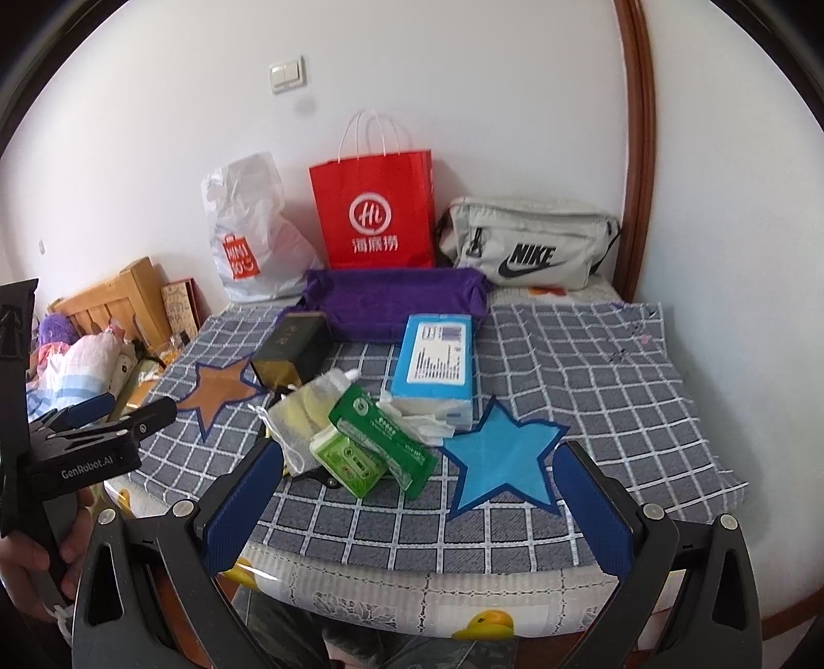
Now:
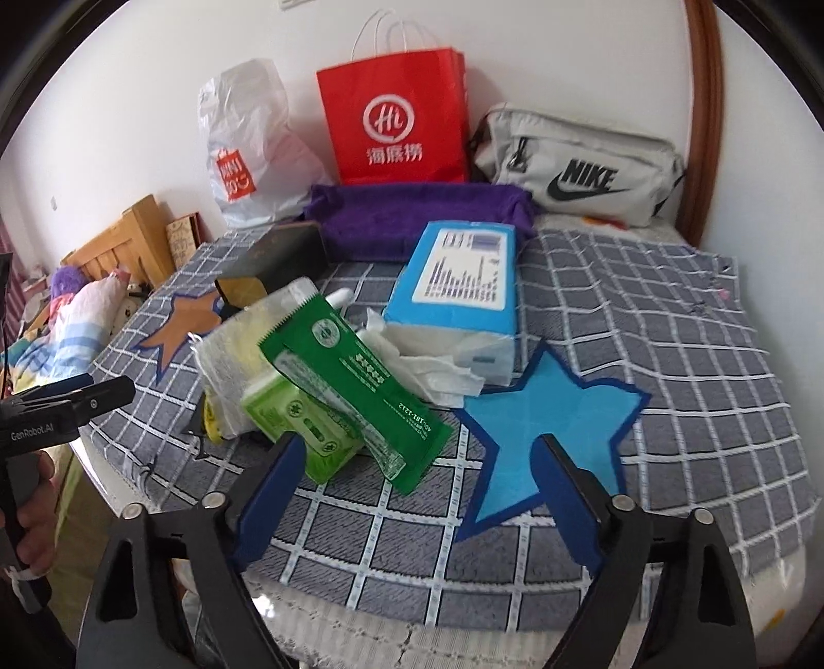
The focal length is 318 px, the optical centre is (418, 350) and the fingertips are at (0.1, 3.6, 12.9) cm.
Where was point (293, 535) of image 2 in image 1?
[346, 532]
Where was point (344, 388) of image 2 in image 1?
[375, 438]
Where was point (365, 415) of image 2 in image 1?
[388, 453]
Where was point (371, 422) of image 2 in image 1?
[392, 456]
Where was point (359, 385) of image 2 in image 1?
[382, 436]
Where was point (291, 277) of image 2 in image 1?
[316, 361]
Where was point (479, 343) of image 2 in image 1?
[450, 405]
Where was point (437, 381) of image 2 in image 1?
[426, 430]
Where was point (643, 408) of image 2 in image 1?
[563, 436]
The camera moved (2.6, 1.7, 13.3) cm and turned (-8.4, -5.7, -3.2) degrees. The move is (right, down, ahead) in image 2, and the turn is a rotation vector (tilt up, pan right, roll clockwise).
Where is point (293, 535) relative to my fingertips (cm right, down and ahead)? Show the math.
Same point in image 1: (346, 532)
Lens distortion: too large to triangulate
Estimated depth ~ 16.1 cm
Right of the camera ~ -7.7 cm
Down from the camera ~ 11.5 cm
Offset = (right, down, depth) - fingertips = (-7.7, 11.5, 16.1) - (0.1, 3.6, 12.9) = (-7.8, 7.9, 3.2) cm
If I closed now, would that point be between the fingertips? no
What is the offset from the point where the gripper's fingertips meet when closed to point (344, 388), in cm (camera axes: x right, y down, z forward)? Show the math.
Same point in image 1: (375, 438)
Lens distortion: small
Corrected for the turn = (375, 438) rotated by (8.4, 5.7, 3.2) degrees = (404, 387)
Disparity in x = 404 - 344 = 60 px
Pixels from centre = 404 - 418 = -14 px
Depth = (focal length * move right - pixels from centre * move ahead) / disparity = (318 * 2.6 - (-14) * 13.3) / 60 = (826.8 - (-186.2)) / 60 = 1013 / 60 = 16.9 cm
Right of the camera = (x - centre x) * depth / focal length = (344 - 418) * 16.9 / 318 = -3.9 cm
Down from the camera = (y - centre y) * depth / focal length = (388 - 350) * 16.9 / 318 = 2.0 cm
Offset = (right, down, depth) - fingertips = (-3.9, 2.0, 16.9) - (0.1, 3.6, 12.9) = (-4.0, -1.6, 4.0) cm
If I closed now, would that point be between the fingertips? no
